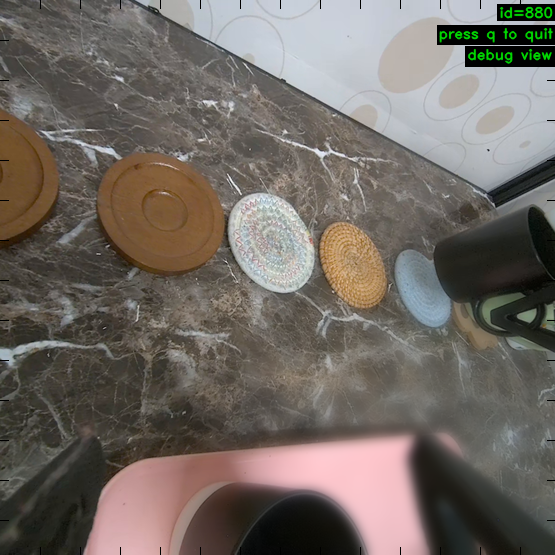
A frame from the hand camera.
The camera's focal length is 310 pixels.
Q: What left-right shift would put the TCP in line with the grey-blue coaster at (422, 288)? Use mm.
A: right by 235 millimetres
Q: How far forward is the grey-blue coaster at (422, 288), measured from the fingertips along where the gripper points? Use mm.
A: 317 millimetres
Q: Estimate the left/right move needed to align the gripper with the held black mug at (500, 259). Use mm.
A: right by 259 millimetres
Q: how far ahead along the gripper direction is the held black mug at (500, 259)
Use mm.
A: 236 millimetres
